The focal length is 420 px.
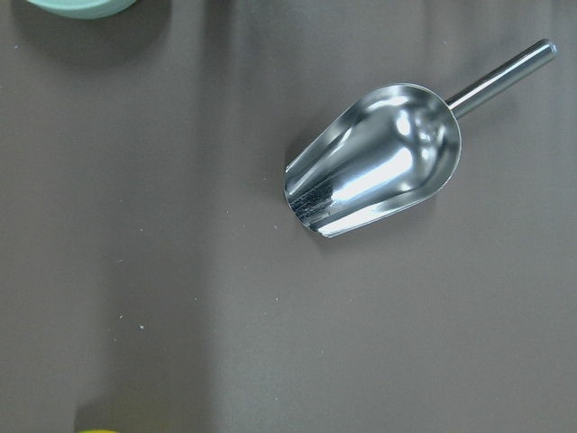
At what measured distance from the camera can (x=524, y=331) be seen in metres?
0.371

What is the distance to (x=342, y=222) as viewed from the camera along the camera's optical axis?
0.345 m

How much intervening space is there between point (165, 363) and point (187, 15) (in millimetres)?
299

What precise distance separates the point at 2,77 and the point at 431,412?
0.469 metres

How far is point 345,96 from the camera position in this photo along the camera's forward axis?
0.367 m

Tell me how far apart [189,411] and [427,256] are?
0.245 meters

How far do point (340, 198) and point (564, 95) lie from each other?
230 millimetres

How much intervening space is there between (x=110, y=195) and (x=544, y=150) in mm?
384

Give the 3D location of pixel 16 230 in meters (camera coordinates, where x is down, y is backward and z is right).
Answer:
(0.013, -0.349, -0.229)

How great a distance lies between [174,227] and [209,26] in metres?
0.177

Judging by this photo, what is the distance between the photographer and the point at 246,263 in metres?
0.360

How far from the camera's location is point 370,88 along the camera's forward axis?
368 millimetres

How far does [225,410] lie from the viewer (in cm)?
35.7

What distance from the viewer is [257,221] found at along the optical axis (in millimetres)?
361

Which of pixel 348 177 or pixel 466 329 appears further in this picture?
pixel 466 329

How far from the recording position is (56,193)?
13.82 inches

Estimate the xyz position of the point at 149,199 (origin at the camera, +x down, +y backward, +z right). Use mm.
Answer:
(-13, -356, -120)

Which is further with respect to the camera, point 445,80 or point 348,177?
point 445,80

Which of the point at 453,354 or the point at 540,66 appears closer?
the point at 540,66

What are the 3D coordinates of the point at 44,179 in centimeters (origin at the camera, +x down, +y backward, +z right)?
(-3.0, -35.1, -20.6)

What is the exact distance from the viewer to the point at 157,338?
0.354 m
